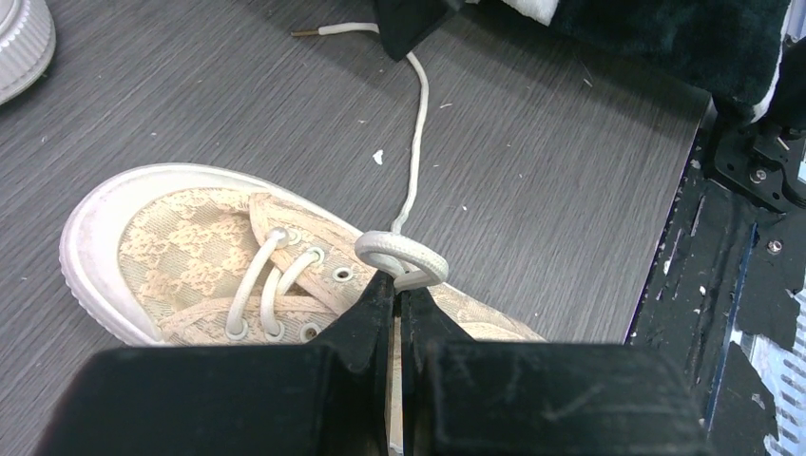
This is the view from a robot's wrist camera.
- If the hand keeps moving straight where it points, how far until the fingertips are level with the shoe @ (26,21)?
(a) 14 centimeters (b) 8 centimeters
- (a) 14 centimeters
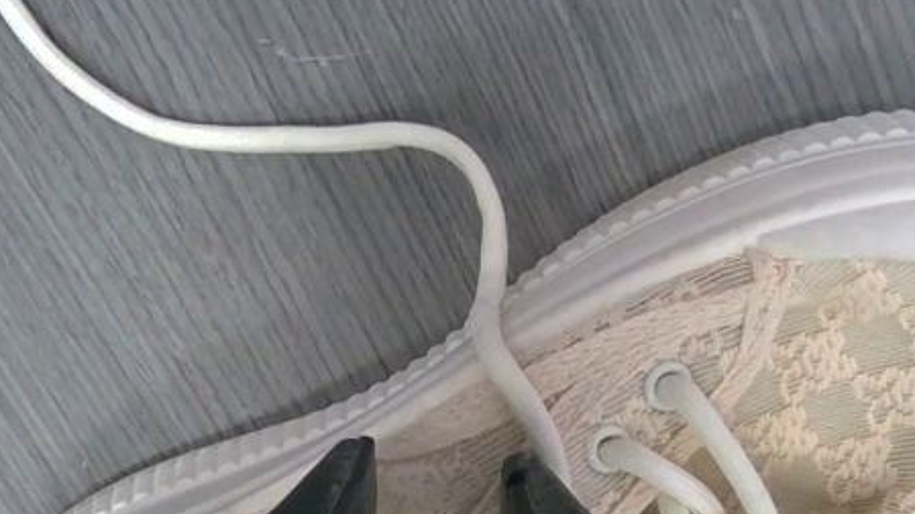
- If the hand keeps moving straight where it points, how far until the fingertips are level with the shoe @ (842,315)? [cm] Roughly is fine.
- 3 centimeters.
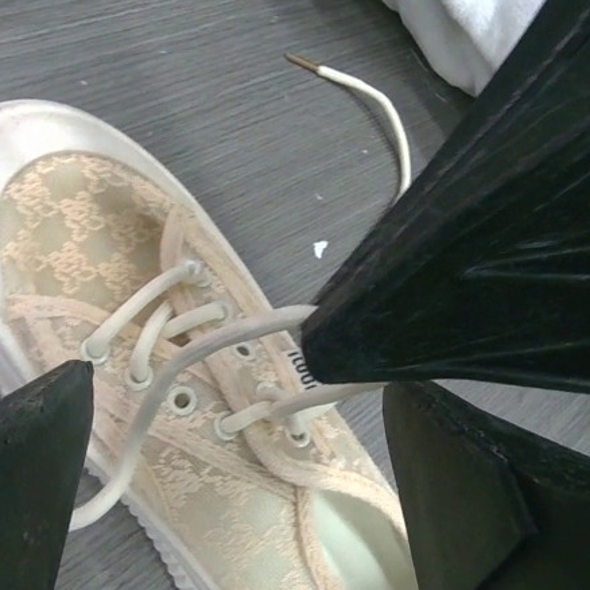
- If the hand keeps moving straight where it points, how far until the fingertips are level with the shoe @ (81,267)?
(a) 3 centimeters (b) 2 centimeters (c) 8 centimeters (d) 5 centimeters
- (d) 5 centimeters
